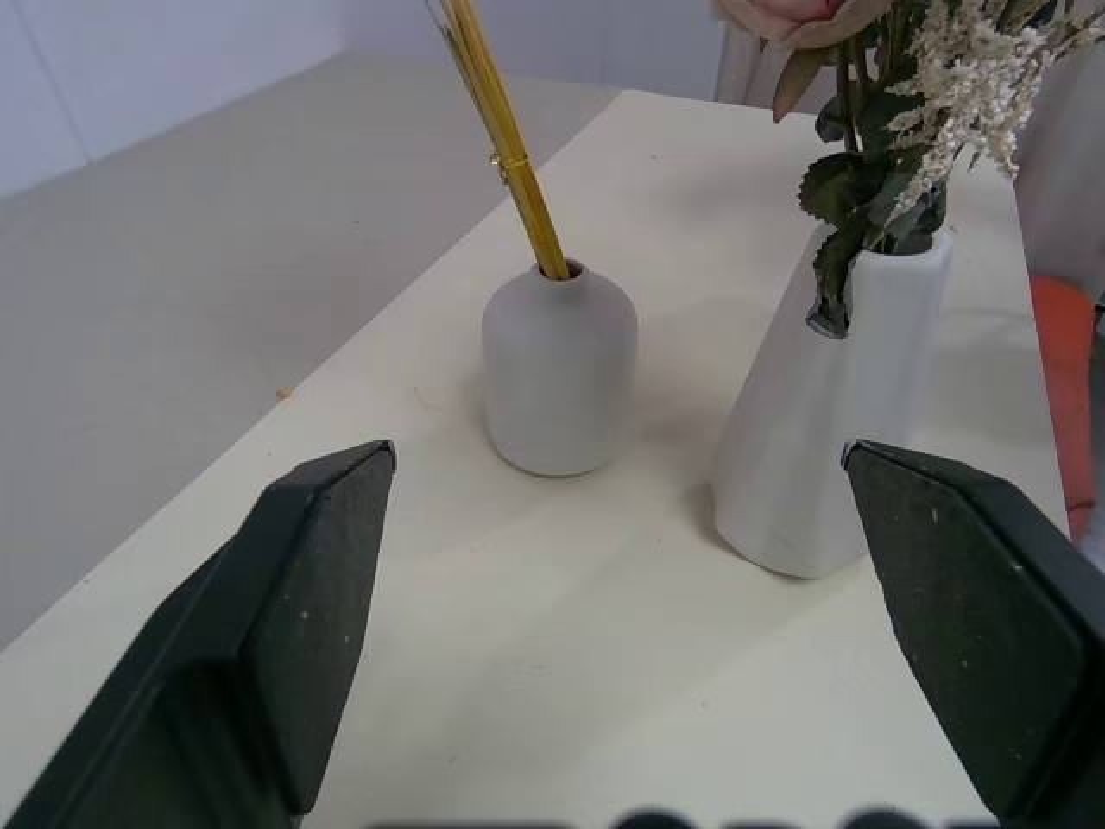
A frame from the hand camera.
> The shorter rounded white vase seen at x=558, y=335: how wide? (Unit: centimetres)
around 6.0 cm
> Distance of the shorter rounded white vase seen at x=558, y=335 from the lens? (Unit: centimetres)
around 24.8 cm
